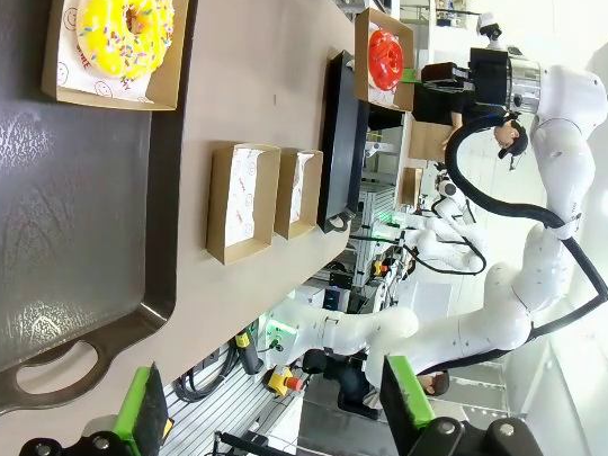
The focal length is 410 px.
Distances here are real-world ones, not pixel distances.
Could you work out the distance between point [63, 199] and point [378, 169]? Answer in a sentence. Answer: Measured in 3D, the distance from point [63, 199] to point [378, 169] is 115.6 in.
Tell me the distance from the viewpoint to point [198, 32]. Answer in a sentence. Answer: The estimated depth of point [198, 32] from the camera is 15.7 in.
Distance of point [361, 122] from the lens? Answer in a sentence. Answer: Seen from the camera, point [361, 122] lies at a depth of 41.0 in.
